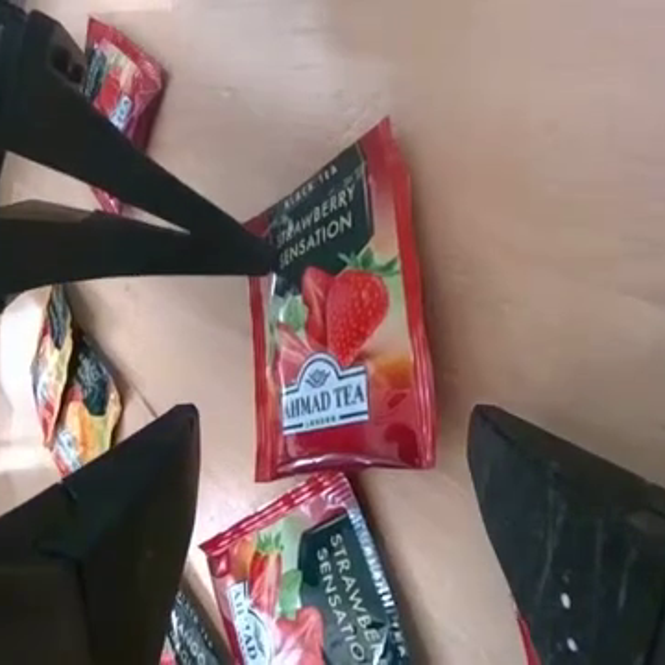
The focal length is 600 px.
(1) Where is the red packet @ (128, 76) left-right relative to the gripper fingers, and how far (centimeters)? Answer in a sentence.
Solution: The side-to-side move that centers the gripper on the red packet @ (128, 76) is 7.6 cm to the left.
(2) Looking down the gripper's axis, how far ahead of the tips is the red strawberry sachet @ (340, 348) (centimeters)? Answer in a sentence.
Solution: For the fingertips to be even with the red strawberry sachet @ (340, 348), the arm must advance 3.7 cm.
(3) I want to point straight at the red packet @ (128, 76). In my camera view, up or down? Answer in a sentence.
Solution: In the wrist camera frame, the gripper points at the red packet @ (128, 76) by going up.
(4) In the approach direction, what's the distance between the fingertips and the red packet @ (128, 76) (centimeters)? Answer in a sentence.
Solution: Looking down the gripper's axis, the fingertips are behind the red packet @ (128, 76) by 16.2 cm.
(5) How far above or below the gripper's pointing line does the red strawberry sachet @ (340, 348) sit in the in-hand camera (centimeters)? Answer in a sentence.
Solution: In the gripper's frame, the red strawberry sachet @ (340, 348) sits relative to its pointing line, up or down, at 0.1 cm up.
